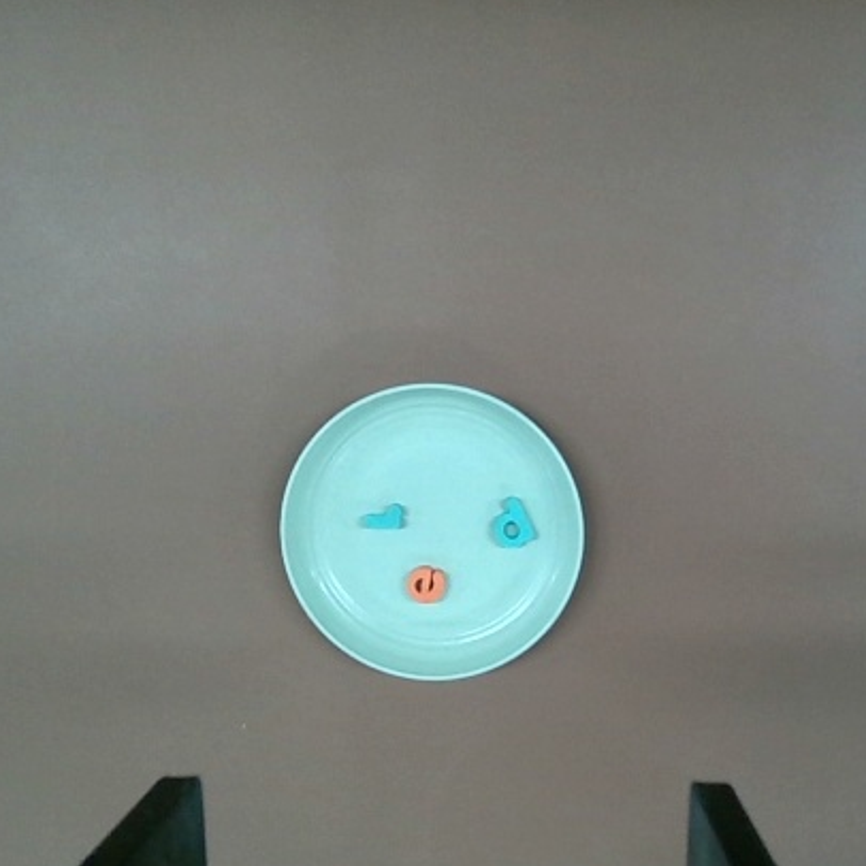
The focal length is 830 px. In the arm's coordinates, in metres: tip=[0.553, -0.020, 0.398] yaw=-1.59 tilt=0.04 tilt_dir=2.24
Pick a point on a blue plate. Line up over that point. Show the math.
Blue plate: at (429, 480)
Spot straight below the gripper: (506, 505)
Error right in the image: about -0.051 m
Error up in the image: about 0.017 m
Image right, in the arm's axes = (cos(yaw), sin(yaw)) = (cos(-1.59), sin(-1.59)) = (-0.019, -1.000)
Image up, in the arm's axes = (-sin(yaw), cos(yaw)) = (1.000, -0.019)
Move = error right * image right + error up * image up = -0.051 * (-0.019, -1.000) + 0.017 * (1.000, -0.019) = (0.018, 0.051) m
Goal = tip + move = (0.553, -0.020) + (0.018, 0.051) = (0.571, 0.031) m
Distance to move = sqrt(0.018^2 + 0.051^2) = 0.054 m
Already lined up (within 0.02 m)? 0.054 >= 0.02, so no
